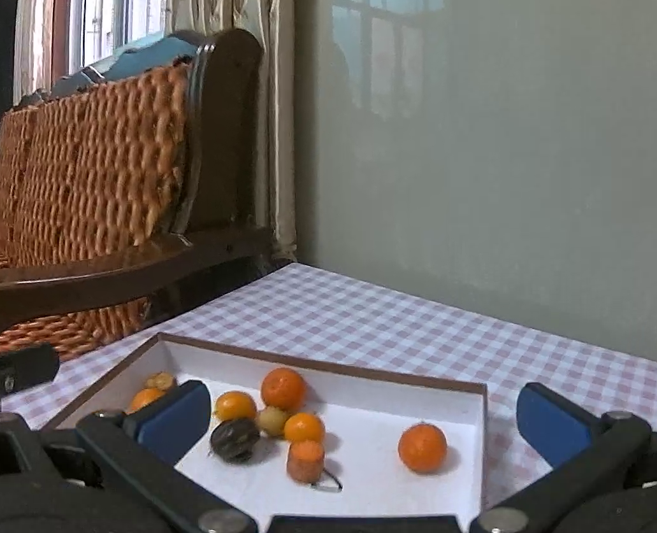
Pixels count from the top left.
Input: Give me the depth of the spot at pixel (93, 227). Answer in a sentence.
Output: From the viewpoint of this photo, the spot at pixel (93, 227) is 86.8 cm away.
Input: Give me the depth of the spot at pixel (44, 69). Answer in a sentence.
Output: From the viewpoint of this photo, the spot at pixel (44, 69) is 155.7 cm away.
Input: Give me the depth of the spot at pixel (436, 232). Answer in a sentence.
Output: From the viewpoint of this photo, the spot at pixel (436, 232) is 67.3 cm away.
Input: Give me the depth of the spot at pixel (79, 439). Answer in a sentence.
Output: From the viewpoint of this photo, the spot at pixel (79, 439) is 7.9 cm away.
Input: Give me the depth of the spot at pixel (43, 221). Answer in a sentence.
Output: From the viewpoint of this photo, the spot at pixel (43, 221) is 108.6 cm away.
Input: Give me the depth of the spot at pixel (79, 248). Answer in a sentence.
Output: From the viewpoint of this photo, the spot at pixel (79, 248) is 90.4 cm away.
